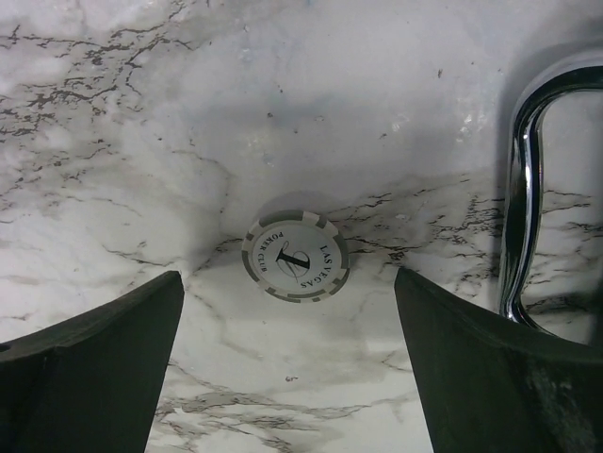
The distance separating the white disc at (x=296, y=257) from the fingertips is 9 millimeters.
